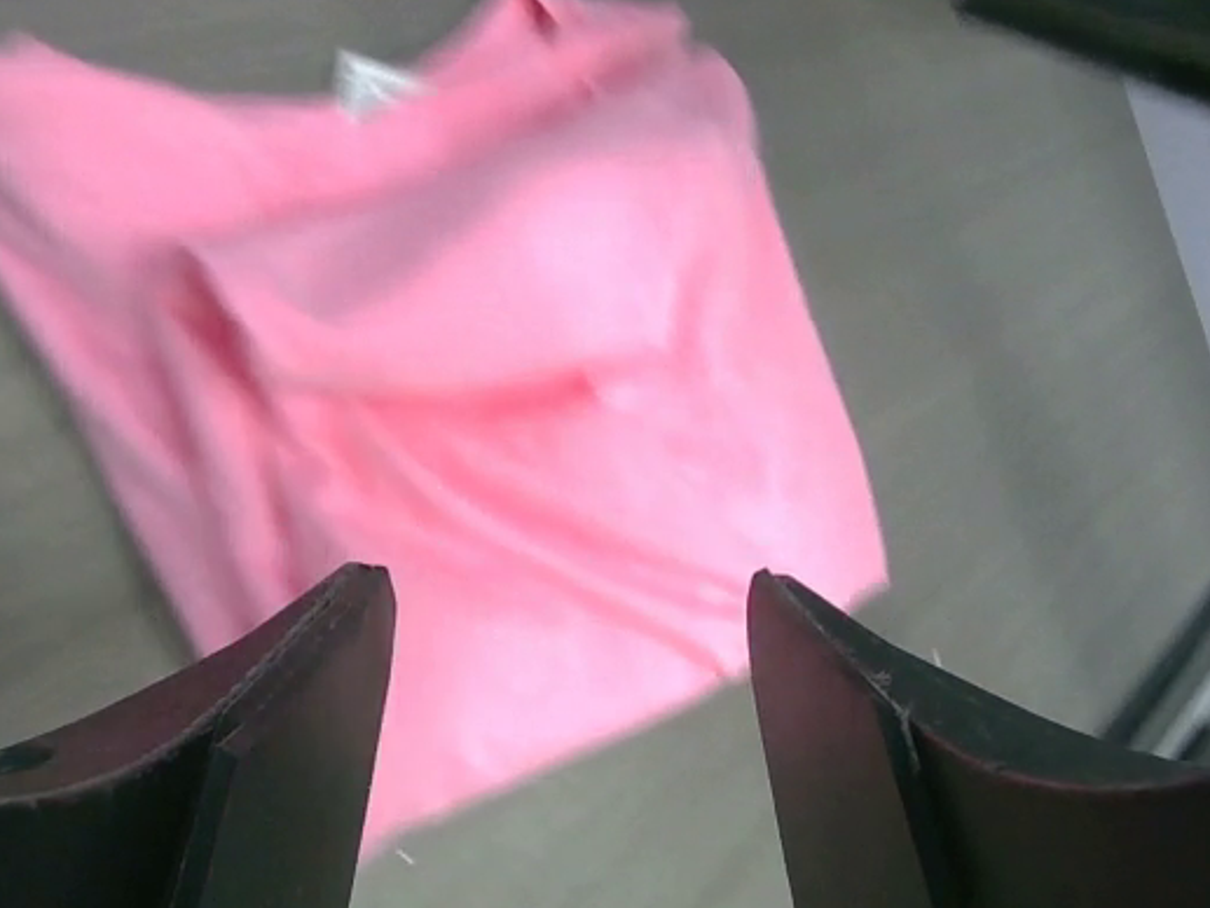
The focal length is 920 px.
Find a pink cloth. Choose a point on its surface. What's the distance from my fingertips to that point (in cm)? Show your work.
Where the fingertips would meet: pixel (569, 588), depth: about 14.9 cm
Pink cloth: pixel (476, 340), depth: about 24.9 cm
Ahead = object depth - fingertip depth = 24.9 - 14.9 = 10.0 cm
Right of the fingertips: about -2.7 cm
Down from the fingertips: about -5.5 cm
Distance = sqrt(ahead^2 + right^2 + down^2) = sqrt(10.0^2 + (-2.7)^2 + (-5.5)^2) = 11.7 cm
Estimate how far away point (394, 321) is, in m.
0.23
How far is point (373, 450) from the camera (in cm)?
23.6
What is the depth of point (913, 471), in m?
0.41
